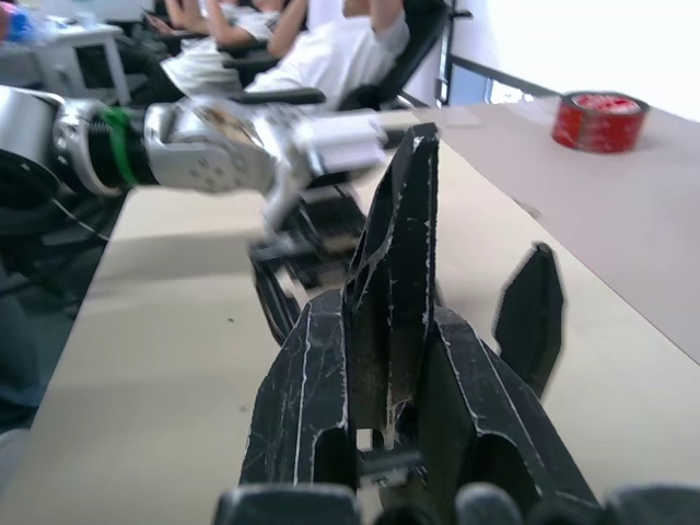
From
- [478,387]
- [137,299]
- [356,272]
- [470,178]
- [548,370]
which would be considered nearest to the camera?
[478,387]

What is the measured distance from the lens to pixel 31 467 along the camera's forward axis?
0.215 metres

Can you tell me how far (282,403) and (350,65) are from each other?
126.7 centimetres

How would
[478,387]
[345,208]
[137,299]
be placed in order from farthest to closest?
1. [137,299]
2. [345,208]
3. [478,387]

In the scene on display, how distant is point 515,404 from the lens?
63 mm

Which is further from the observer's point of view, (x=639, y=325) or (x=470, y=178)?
(x=470, y=178)

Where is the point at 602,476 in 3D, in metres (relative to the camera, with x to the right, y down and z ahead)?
(0.121, 0.106, 0.207)

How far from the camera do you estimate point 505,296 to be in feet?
0.515

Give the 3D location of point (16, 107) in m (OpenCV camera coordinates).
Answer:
(-0.215, -0.096, 0.268)

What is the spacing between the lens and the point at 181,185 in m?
0.300

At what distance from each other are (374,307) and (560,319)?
88 mm

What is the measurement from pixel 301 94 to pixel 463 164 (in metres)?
0.714

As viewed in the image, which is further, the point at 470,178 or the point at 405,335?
the point at 470,178

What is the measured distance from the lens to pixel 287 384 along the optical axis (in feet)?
0.210

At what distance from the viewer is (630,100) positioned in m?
0.560

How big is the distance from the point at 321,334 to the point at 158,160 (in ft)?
0.857

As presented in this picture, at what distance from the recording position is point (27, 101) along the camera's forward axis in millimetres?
274

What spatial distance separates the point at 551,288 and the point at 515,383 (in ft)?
0.260

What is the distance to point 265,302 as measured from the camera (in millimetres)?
227

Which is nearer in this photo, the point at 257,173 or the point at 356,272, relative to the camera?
the point at 356,272

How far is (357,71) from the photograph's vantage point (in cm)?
120.9

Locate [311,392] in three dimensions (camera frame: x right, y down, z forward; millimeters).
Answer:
(-6, 19, 62)
